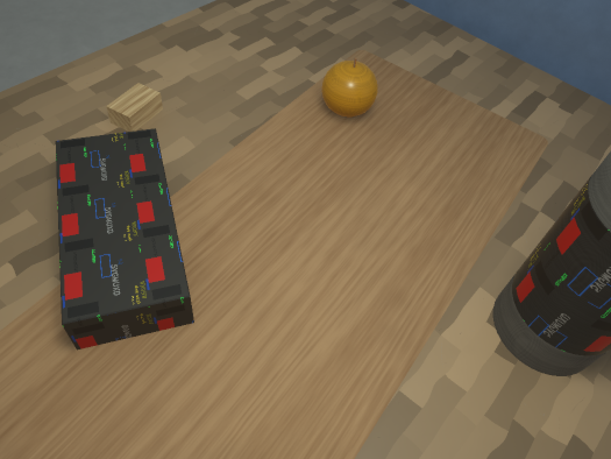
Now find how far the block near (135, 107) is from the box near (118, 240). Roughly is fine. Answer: 187 mm
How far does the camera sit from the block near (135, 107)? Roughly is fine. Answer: 520 mm
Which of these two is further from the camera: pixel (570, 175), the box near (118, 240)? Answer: pixel (570, 175)
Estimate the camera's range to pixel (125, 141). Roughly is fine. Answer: 458 mm
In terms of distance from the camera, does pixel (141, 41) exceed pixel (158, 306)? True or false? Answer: true
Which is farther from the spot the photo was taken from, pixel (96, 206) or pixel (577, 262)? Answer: pixel (96, 206)
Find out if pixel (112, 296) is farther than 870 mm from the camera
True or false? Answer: false
